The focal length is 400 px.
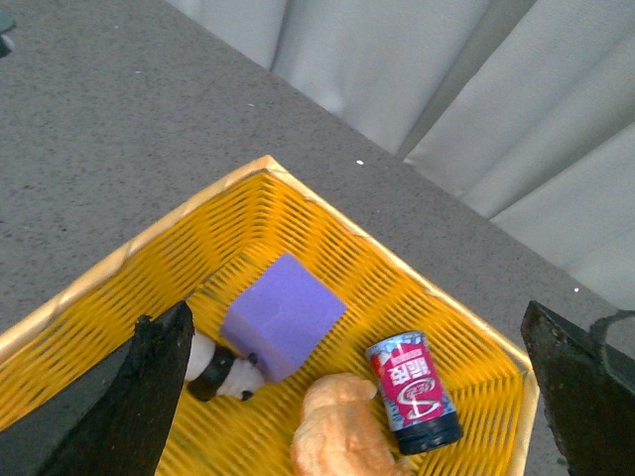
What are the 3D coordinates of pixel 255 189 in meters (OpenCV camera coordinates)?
(-0.052, -0.046, 0.332)

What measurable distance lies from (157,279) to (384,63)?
308 mm

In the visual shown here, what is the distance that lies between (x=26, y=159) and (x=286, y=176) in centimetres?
22.0

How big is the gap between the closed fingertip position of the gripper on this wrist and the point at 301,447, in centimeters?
17.2

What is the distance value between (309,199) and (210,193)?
79 millimetres

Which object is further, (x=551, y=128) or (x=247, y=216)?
(x=551, y=128)

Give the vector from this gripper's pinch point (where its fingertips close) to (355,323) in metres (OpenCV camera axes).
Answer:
(0.023, 0.050, 0.238)

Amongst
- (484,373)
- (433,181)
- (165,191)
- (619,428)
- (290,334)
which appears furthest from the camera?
(433,181)

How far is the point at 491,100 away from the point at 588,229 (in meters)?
0.180

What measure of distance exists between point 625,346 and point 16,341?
56.5 cm

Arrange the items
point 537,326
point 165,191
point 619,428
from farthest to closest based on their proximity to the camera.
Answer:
point 165,191
point 537,326
point 619,428

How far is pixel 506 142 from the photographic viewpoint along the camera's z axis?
0.402 metres

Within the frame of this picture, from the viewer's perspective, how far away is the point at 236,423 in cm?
27.3

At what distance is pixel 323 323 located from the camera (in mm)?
262

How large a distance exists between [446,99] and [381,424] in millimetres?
322

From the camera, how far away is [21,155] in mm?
330

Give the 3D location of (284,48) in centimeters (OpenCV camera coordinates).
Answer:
(-3.9, -23.3, 46.6)

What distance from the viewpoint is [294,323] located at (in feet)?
0.837

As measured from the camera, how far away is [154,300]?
280mm

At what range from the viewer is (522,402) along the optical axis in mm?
288

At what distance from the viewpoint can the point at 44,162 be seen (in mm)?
333

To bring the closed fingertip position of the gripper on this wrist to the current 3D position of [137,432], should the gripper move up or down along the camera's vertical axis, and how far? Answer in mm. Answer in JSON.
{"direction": "down", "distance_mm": 18}

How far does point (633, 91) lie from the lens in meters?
0.328

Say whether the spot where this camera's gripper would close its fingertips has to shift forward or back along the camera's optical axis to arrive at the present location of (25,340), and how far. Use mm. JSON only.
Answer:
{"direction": "forward", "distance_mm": 103}

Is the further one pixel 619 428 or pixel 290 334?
pixel 290 334

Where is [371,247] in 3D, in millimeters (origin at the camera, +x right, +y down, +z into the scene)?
(44, 2, 320)

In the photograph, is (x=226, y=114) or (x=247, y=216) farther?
(x=226, y=114)
